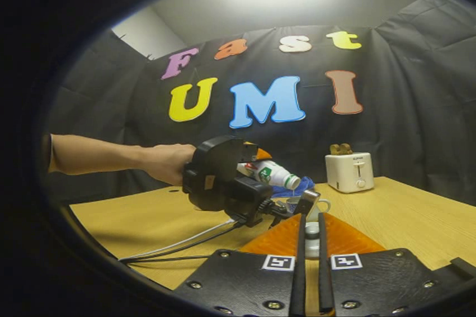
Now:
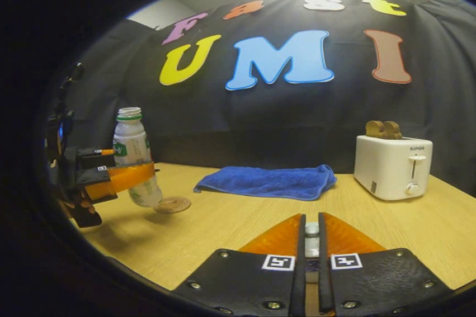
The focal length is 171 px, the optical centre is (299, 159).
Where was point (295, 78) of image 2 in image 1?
[279, 118]
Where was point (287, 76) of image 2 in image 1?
[273, 117]
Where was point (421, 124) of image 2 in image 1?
[373, 142]
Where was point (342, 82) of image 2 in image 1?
[311, 118]
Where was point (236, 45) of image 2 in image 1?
[232, 89]
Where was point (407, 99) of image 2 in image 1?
[361, 124]
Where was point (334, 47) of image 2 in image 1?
[304, 91]
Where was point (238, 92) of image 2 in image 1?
[239, 129]
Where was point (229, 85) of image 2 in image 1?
[232, 124]
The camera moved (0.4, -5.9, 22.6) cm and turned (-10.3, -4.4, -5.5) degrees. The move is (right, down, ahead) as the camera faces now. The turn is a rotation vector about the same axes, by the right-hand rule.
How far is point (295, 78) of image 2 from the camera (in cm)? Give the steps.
In image 1: (279, 118)
Lens distortion: too large to triangulate
Depth ≈ 46.6 cm
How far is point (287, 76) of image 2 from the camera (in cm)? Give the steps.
In image 1: (273, 117)
Lens distortion: too large to triangulate
Depth ≈ 46.7 cm
